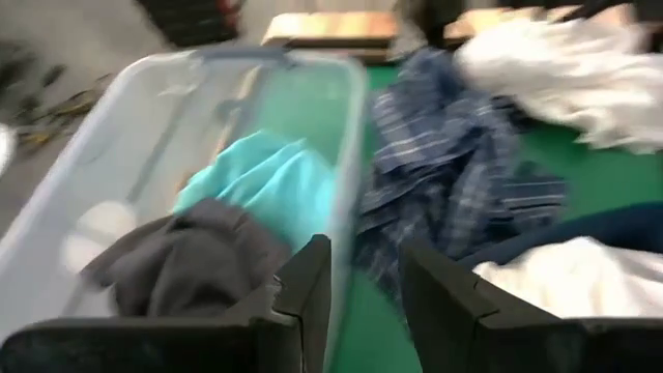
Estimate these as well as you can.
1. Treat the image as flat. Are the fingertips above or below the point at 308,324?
Above.
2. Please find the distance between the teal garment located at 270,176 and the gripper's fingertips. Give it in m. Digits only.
0.327
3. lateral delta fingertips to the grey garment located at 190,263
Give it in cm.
left by 14.4
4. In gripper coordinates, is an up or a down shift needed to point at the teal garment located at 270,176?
down
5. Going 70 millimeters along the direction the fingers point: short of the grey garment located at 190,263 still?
Yes.
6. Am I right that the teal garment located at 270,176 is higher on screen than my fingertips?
Yes.
